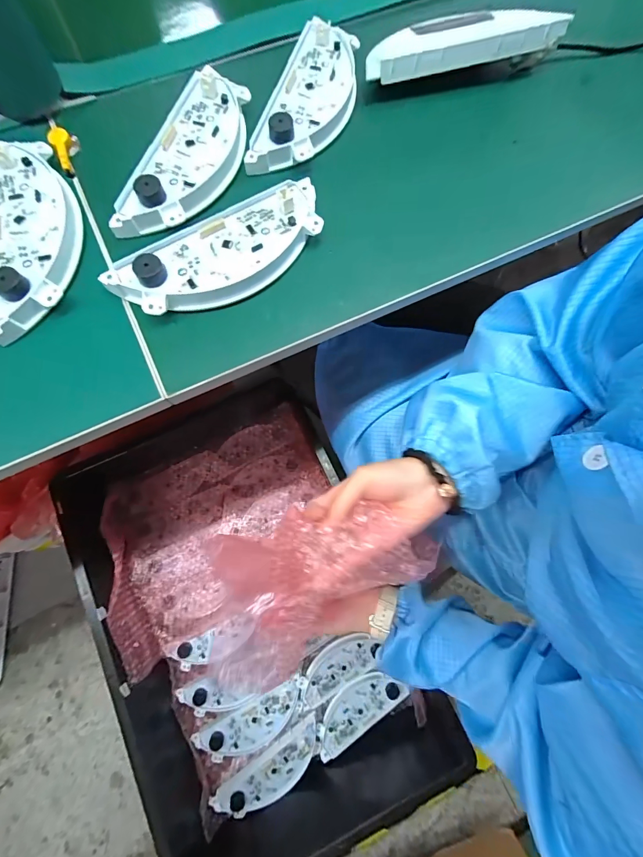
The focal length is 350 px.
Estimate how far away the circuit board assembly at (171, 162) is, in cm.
29.5
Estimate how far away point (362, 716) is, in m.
0.570
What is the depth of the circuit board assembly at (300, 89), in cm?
31.3
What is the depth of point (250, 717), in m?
0.555
